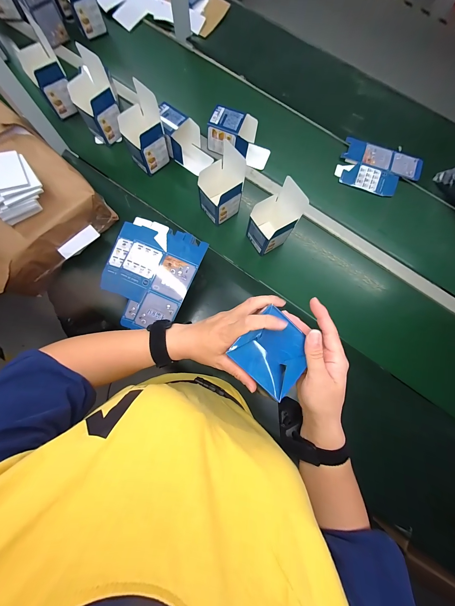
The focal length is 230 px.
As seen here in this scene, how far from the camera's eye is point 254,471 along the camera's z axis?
0.704 ft

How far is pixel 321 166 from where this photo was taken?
695 mm

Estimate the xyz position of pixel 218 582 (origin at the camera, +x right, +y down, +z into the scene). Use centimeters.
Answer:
(-0.6, 18.1, 14.7)

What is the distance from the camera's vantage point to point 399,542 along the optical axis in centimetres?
72.7

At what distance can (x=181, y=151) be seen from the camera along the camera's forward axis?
0.636 m

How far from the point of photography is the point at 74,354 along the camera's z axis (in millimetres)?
298

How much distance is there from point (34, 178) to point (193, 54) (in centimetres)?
66.6

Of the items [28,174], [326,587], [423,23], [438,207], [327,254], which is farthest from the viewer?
[423,23]

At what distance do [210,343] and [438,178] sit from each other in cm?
86.7

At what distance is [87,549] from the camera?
13.5cm

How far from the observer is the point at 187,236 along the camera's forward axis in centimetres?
51.2

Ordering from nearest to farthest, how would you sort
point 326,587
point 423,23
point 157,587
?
point 157,587 → point 326,587 → point 423,23

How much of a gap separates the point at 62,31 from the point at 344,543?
1347 millimetres

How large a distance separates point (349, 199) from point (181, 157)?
0.516m

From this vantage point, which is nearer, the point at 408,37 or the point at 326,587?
the point at 326,587

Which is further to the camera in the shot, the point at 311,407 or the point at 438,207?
the point at 438,207

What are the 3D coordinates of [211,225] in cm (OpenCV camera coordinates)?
(-4.6, -22.7, 66.9)

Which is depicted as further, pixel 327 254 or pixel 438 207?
pixel 438 207

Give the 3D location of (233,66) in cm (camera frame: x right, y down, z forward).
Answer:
(2.1, -76.3, 73.4)

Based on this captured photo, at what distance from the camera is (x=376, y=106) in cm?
76.7

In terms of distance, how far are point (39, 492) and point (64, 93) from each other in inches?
36.20

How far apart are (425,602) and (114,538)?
75.63 inches

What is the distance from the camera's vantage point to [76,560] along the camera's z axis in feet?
0.428
